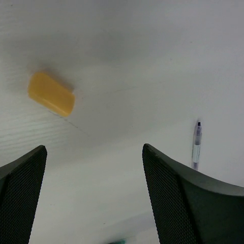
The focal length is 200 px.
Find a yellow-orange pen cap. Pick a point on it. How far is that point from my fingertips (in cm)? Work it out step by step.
Where the fingertips would meet: pixel (92, 147), depth ≈ 14.9 cm
Yellow-orange pen cap: pixel (51, 94), depth ≈ 15.7 cm
Ahead = object depth - fingertip depth = 15.7 - 14.9 = 0.8 cm
Right of the fingertips ≈ -3.2 cm
Down from the fingertips ≈ -4.1 cm
Straight-line distance = √(ahead² + right² + down²) = √(0.8² + (-3.2)² + (-4.1)²) = 5.3 cm
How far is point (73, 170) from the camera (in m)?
0.258
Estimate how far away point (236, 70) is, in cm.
23.3
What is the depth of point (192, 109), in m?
0.253
